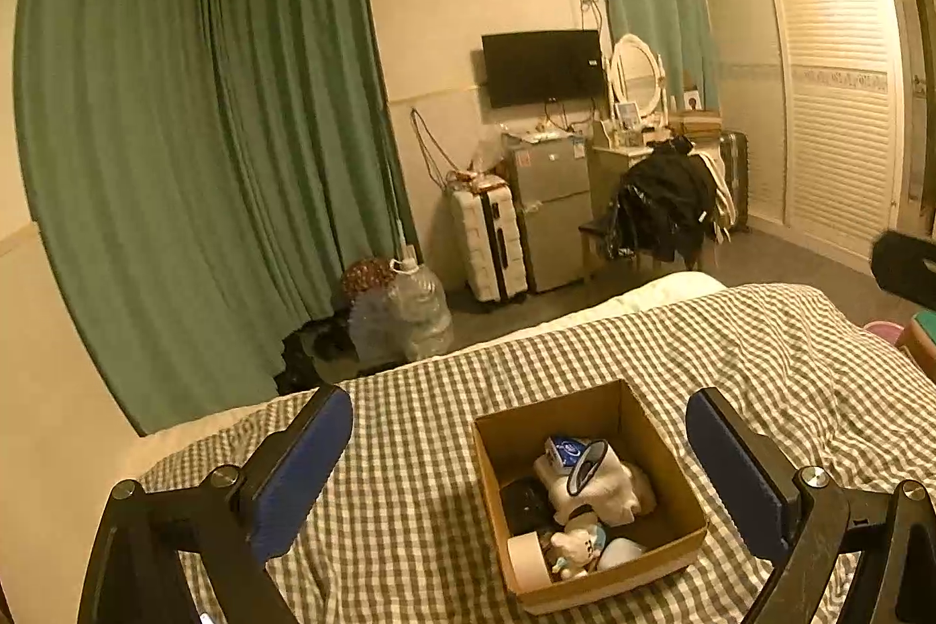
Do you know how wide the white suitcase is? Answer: I'd say 1.0 feet.
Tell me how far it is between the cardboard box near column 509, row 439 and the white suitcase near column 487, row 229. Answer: roughly 5.2 feet
